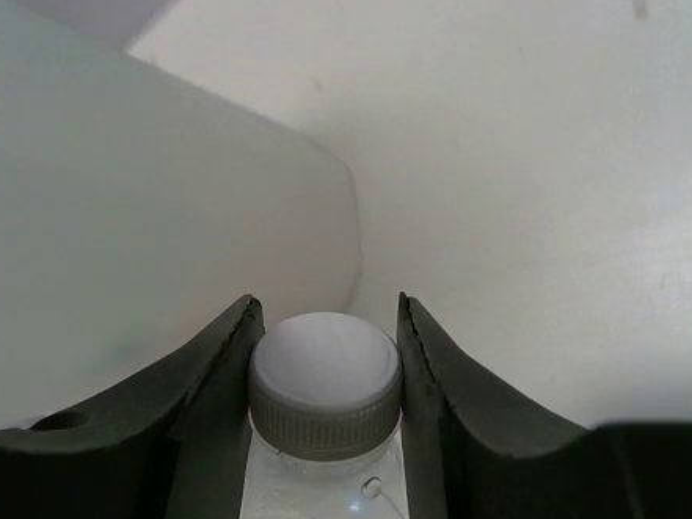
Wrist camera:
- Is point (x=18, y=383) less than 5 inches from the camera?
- No.
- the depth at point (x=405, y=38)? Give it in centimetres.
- About 36.6 centimetres.
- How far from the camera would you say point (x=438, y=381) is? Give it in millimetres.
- About 93 millimetres.
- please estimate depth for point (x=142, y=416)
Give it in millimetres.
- About 78 millimetres.
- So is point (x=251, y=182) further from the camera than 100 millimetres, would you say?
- Yes.
